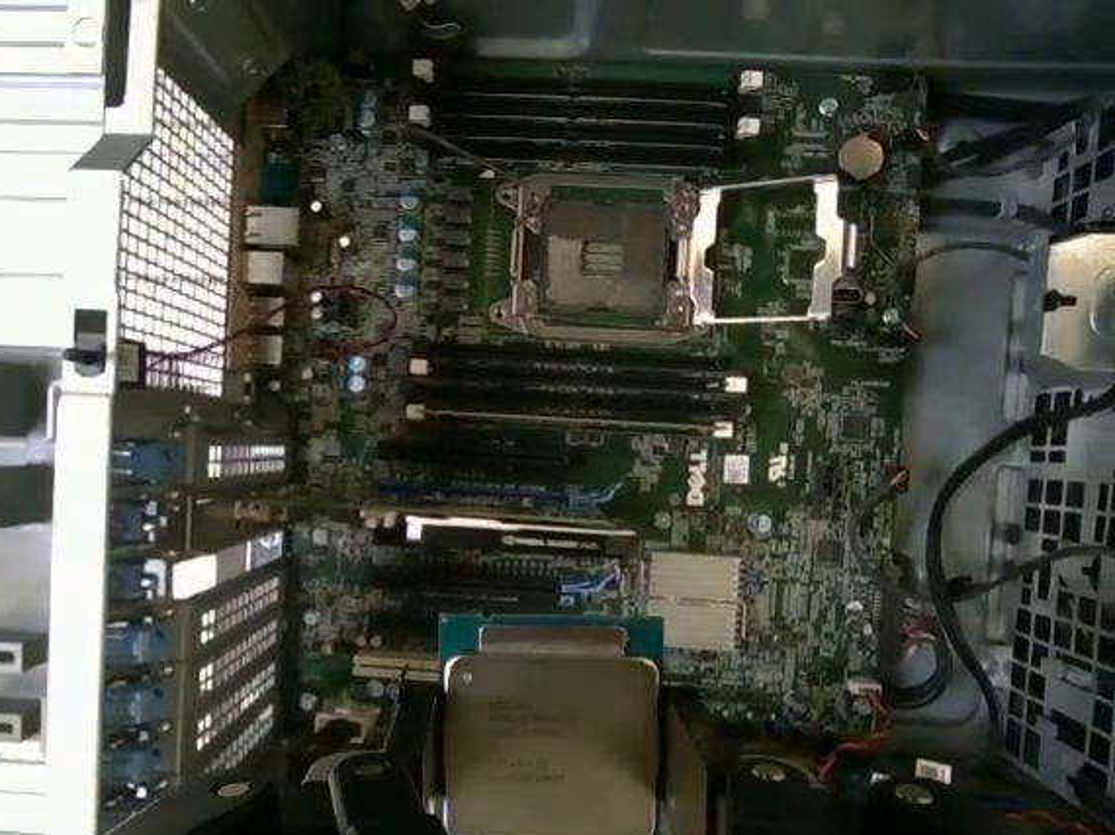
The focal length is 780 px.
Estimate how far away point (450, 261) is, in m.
0.361
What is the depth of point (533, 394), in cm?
36.5
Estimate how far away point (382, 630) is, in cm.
37.4
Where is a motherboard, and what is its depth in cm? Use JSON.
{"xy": [587, 372], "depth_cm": 36.3}
